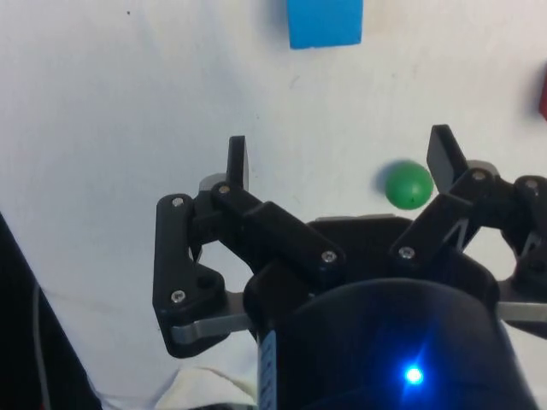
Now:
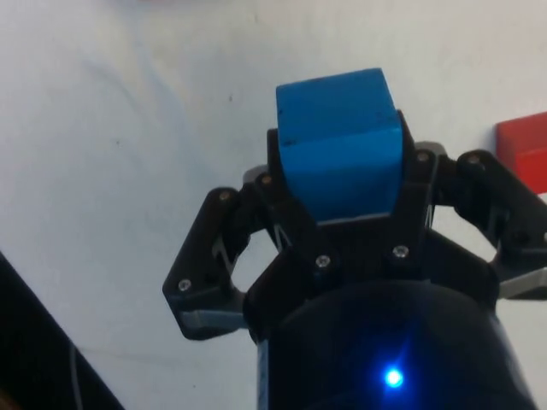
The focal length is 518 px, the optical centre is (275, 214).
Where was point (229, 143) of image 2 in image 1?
[261, 36]
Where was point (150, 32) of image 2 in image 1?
out of view
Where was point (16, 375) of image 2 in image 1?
out of view
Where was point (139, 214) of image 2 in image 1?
[138, 112]
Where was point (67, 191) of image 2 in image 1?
[57, 69]
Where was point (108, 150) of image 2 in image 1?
[117, 23]
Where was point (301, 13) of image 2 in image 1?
out of view
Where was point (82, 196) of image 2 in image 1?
[74, 78]
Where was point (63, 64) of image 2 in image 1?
out of view
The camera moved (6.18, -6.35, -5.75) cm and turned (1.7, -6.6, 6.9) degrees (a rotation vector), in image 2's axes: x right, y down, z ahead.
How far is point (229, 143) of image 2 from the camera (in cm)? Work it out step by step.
In image 1: (261, 36)
Lens distortion: small
Without the rotation = (261, 36) rotated by (-1.7, 6.6, -6.9) degrees = (300, 52)
Parallax in y = 52 - 143 = -91 px
Pixels from centre = 52 - 214 = -162 px
Depth = (focal length * move down - pixels from centre * move ahead) / parallax = (518 * (-6.35) - (-162) * (-5.75)) / (-91) = (-3289.3 - 931.5) / (-91) = -4220.8 / (-91) = 46.4 cm
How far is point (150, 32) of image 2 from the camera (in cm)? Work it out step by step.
In image 1: out of view, so can't triangulate
Depth ~ 40.3 cm
